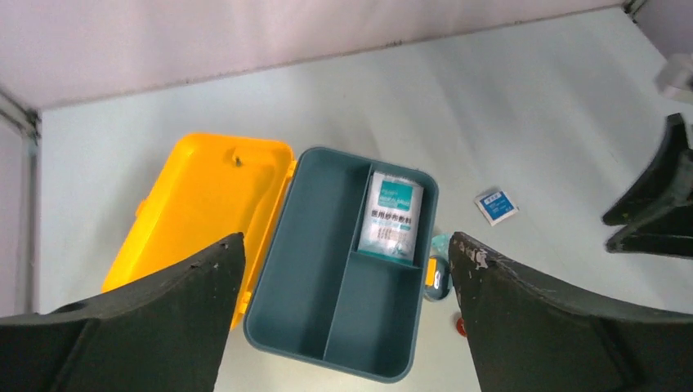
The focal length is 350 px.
1. The dark teal tray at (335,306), relative to the gripper: left side or right side?
Left.
2. What depth would a depth sensor at the camera report for the dark teal tray in centimetres?
33.0 cm.
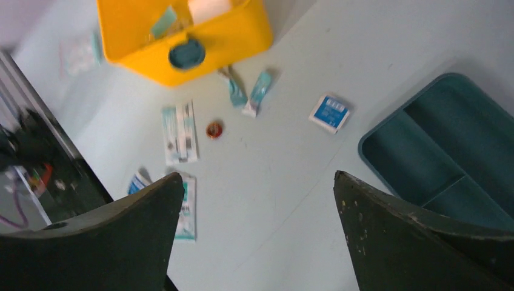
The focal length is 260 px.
3. The dark teal divided tray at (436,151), relative to the gripper: left side or right side?
Right.
4. What depth would a depth sensor at the camera report for the dark teal divided tray in centimetres?
32.5 cm.
